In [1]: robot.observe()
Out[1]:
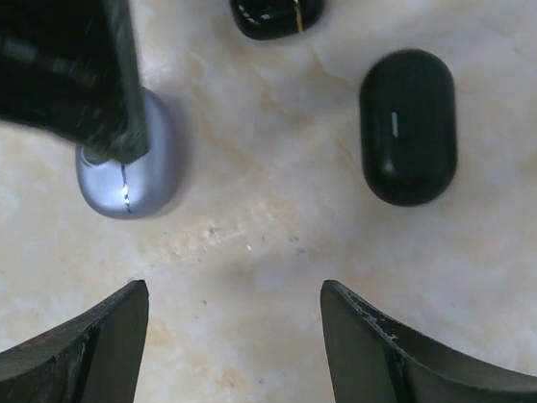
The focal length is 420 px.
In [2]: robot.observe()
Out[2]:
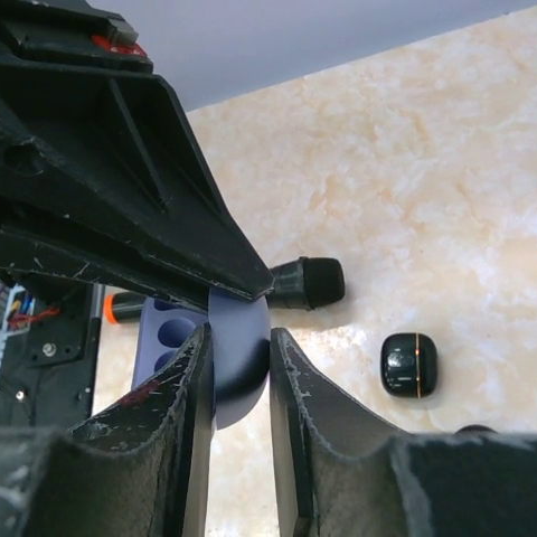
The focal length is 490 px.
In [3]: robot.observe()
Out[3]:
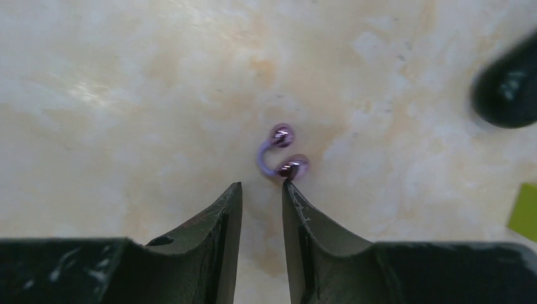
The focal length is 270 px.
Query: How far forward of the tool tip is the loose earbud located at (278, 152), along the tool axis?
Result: 1.7 centimetres
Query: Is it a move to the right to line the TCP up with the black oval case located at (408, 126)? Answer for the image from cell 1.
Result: yes
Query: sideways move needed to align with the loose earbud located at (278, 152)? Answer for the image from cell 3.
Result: right 1.0 centimetres
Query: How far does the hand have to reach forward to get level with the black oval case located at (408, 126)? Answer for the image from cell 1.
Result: 6.3 centimetres
